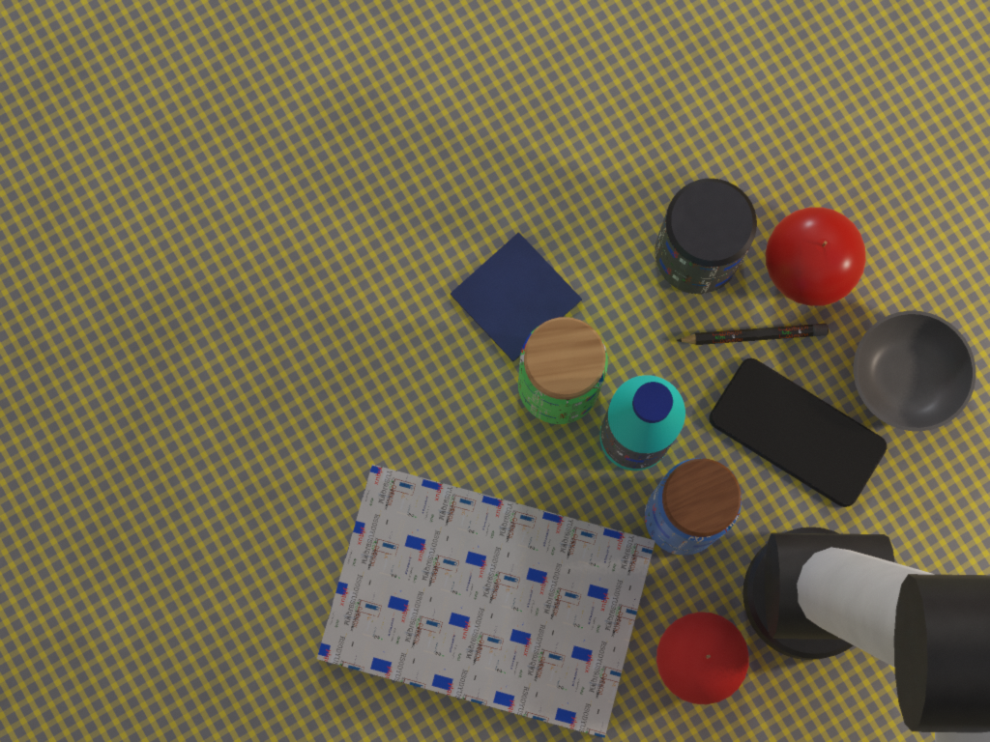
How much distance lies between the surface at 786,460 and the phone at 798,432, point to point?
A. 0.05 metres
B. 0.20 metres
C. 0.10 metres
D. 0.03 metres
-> D.
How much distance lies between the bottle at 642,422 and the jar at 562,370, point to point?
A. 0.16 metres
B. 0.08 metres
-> B.
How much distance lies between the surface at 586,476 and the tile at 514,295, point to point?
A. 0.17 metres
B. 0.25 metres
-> A.
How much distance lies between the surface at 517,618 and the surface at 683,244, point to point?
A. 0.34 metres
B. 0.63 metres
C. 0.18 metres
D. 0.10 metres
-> A.
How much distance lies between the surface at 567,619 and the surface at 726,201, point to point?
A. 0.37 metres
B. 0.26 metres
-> A.
